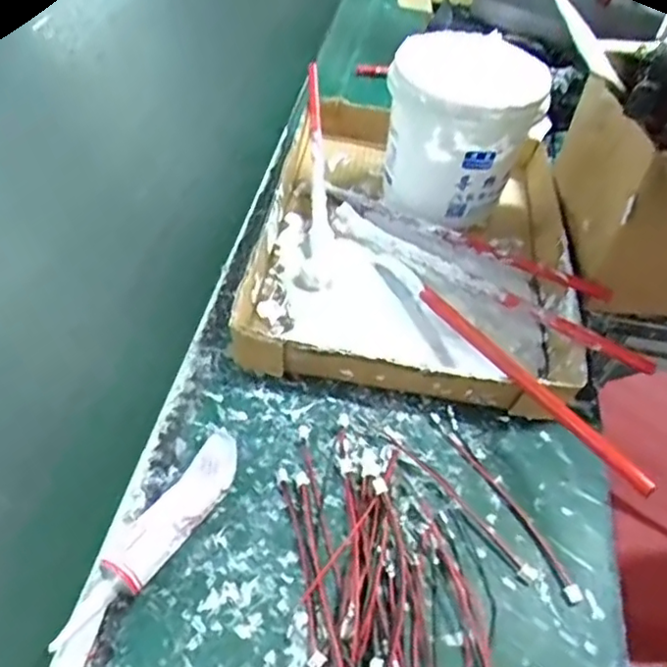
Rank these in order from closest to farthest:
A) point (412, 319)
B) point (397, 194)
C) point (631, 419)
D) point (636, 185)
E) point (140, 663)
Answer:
1. point (140, 663)
2. point (636, 185)
3. point (412, 319)
4. point (397, 194)
5. point (631, 419)

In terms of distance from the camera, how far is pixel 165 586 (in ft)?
1.121

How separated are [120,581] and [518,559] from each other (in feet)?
0.709

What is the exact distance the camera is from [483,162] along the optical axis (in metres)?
0.522

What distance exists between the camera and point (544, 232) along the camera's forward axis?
1.828 feet

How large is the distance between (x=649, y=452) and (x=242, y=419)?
792 millimetres

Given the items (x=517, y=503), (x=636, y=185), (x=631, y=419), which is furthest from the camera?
(x=631, y=419)

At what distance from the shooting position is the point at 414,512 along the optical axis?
1.240 feet

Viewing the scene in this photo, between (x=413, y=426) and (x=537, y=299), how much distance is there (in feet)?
0.581

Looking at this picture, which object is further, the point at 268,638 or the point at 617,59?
the point at 617,59

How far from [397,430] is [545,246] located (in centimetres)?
23.3

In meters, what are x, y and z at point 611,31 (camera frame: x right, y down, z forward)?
(0.316, -0.343, 0.731)

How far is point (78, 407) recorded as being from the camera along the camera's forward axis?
872 millimetres

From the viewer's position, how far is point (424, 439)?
1.373ft

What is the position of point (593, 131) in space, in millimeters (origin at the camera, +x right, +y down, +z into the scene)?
(215, -166, 529)

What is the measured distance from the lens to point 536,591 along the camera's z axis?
1.166ft

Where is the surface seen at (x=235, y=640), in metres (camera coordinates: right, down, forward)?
(-0.050, 0.156, 0.326)

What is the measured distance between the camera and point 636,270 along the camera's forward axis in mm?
468

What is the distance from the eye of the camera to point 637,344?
522mm

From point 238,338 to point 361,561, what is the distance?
0.162 m

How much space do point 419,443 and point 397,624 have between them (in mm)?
115

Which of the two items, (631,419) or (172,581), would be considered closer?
(172,581)

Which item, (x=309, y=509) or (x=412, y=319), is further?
(x=412, y=319)
